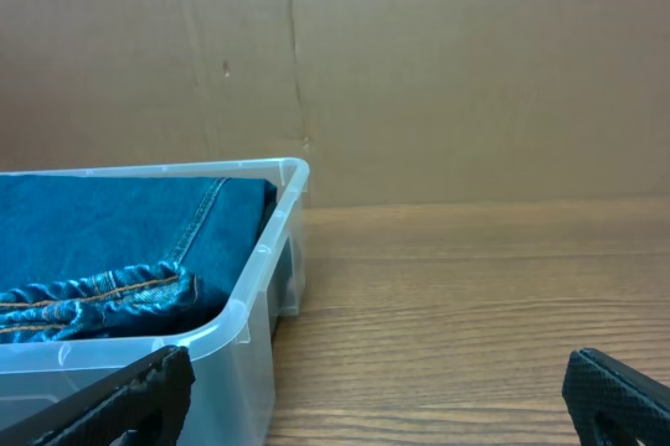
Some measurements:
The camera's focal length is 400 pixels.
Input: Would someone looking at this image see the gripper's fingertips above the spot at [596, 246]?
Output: No.
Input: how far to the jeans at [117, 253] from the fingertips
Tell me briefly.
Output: 27 cm, roughly.
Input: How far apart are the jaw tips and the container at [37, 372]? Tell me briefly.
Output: Looks like 17 cm.
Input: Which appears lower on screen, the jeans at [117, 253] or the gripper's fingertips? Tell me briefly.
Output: The gripper's fingertips are lower in the picture.
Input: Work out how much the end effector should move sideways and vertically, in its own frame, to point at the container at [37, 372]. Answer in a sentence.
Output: Move 15 cm left and 6 cm down.
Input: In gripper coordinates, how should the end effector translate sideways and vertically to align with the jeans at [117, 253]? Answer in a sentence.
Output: You'd move 19 cm left and 7 cm down.
